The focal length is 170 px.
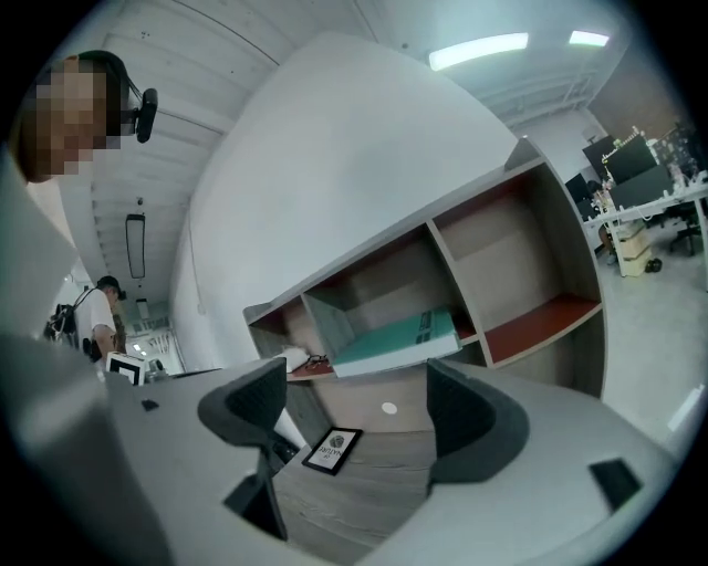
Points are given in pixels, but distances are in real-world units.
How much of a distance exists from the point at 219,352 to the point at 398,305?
1.39 meters

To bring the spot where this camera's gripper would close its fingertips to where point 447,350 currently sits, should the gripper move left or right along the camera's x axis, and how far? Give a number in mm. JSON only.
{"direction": "right", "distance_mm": 150}

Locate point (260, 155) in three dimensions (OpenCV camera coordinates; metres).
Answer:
(-0.448, -0.613, 0.634)

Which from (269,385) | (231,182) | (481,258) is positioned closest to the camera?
(269,385)

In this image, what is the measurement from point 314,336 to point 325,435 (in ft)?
1.40

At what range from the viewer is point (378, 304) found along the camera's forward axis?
0.44 meters

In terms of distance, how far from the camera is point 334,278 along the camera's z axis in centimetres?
38.6

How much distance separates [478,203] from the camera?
0.27 metres

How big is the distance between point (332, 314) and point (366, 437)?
48.3 cm

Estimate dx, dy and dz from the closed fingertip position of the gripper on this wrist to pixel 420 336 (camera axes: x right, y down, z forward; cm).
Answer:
(12.1, 4.0, 15.6)

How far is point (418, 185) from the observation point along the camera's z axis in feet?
1.22

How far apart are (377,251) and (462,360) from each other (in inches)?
13.74

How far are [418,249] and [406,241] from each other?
0.187ft

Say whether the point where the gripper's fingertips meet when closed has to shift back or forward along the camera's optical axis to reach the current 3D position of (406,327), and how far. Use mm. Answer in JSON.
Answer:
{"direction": "forward", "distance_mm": 241}

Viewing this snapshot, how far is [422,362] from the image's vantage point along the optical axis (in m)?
0.24

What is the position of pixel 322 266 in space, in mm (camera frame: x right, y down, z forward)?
(-96, -46, 518)

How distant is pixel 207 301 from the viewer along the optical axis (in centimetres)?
103.2

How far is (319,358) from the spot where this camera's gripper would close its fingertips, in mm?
440

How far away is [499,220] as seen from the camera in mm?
295

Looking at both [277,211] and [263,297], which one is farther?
[263,297]

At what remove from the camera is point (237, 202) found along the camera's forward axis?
2.409 feet

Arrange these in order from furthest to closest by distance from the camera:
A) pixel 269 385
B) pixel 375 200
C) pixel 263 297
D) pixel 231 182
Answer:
pixel 231 182
pixel 263 297
pixel 375 200
pixel 269 385

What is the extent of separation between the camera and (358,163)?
432 mm

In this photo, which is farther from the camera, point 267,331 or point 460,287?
point 267,331

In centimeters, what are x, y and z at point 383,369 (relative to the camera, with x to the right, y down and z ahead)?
(5.3, 15.5, 27.1)

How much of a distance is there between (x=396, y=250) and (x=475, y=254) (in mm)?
185

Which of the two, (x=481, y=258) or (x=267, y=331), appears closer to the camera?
(x=481, y=258)
